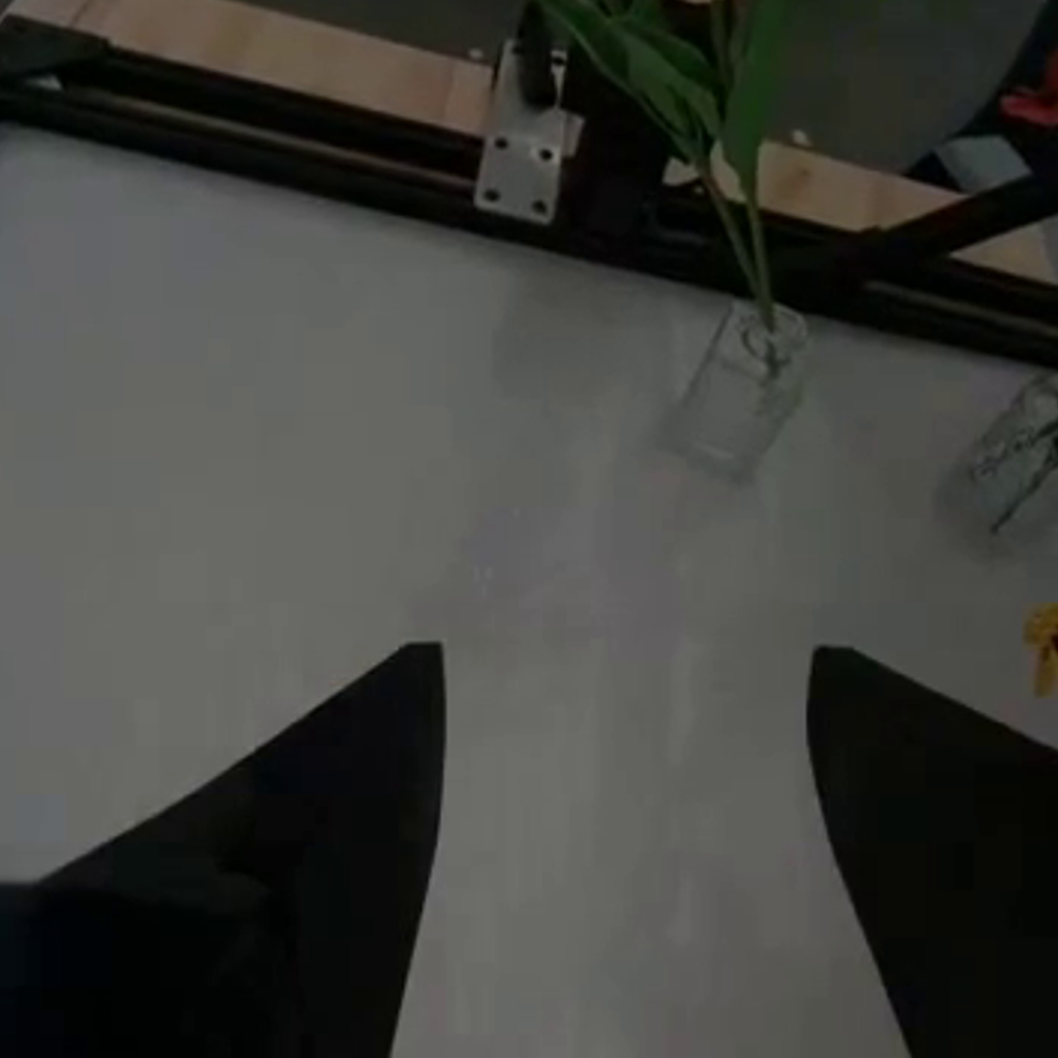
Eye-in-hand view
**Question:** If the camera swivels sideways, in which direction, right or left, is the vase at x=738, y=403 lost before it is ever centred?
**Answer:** Left

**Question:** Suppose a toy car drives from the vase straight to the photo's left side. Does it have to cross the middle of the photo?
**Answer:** Yes

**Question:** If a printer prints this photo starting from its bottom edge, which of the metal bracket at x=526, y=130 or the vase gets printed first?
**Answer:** The vase

